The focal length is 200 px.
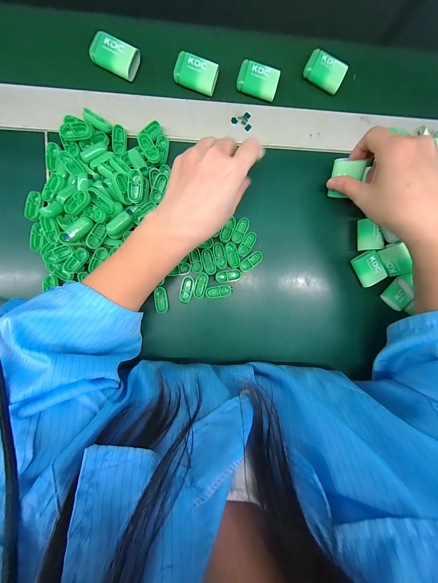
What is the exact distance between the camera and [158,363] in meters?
0.25

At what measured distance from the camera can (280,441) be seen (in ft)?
0.62

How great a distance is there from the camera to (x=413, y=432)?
0.578ft

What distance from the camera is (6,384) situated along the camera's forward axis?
164 mm

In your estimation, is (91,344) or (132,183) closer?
(91,344)

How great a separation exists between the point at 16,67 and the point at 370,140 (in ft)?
1.54

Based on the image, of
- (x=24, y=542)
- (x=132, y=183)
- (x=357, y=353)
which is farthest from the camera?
(x=357, y=353)

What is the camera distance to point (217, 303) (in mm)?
344

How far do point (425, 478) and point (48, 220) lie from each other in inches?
16.79

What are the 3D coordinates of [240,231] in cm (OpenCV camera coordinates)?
(2.9, -7.9, 26.7)

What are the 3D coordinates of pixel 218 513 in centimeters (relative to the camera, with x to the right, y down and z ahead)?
(0.0, 16.2, 14.8)

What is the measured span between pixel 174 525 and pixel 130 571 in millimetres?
27

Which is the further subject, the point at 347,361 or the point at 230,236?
the point at 347,361

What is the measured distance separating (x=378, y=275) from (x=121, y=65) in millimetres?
420

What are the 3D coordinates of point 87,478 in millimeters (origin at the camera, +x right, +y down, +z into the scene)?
(-84, 119, 129)

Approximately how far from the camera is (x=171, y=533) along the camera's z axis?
125 mm

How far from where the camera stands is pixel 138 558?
4.50 inches

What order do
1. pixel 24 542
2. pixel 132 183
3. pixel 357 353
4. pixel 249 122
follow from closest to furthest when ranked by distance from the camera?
pixel 24 542
pixel 132 183
pixel 249 122
pixel 357 353

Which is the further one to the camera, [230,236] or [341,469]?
[230,236]

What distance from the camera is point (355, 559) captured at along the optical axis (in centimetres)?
12.9

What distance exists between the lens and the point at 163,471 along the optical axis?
0.478 ft

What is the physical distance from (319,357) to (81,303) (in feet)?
1.07

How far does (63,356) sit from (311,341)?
0.32 metres
